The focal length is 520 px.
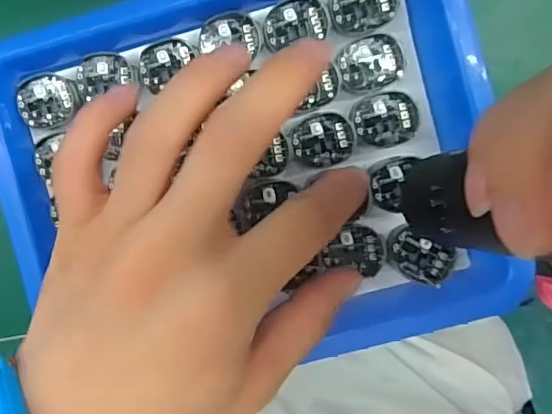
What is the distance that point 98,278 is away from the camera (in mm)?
166

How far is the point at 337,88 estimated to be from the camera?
0.24m

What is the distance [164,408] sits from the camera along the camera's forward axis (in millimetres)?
162

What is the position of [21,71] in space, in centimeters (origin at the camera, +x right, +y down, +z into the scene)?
(-11.3, -6.1, 21.1)

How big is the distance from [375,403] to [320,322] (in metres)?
0.17

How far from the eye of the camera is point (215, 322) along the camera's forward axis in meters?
0.16

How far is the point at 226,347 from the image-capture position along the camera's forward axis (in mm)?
166

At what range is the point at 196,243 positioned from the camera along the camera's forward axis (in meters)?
0.16

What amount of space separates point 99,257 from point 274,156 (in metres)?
0.10

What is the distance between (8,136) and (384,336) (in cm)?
18.9

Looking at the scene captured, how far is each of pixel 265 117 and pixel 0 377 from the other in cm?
12.3

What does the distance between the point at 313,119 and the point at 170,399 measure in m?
0.14

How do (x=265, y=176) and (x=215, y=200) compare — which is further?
(x=265, y=176)

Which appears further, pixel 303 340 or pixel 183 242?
pixel 303 340

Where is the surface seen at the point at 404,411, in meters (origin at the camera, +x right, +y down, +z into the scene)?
(0.075, 0.126, 0.350)

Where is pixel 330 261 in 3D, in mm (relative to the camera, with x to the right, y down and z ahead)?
(23, 24, 248)

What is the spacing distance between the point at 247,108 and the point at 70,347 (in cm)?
9.8

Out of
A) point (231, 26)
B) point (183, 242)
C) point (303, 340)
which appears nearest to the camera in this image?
point (183, 242)

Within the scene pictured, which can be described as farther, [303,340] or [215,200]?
[303,340]

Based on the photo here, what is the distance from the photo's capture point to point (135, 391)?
159mm

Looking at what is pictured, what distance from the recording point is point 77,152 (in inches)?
6.78

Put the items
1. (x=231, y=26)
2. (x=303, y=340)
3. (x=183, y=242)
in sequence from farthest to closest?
(x=231, y=26)
(x=303, y=340)
(x=183, y=242)

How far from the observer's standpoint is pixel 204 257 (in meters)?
0.16
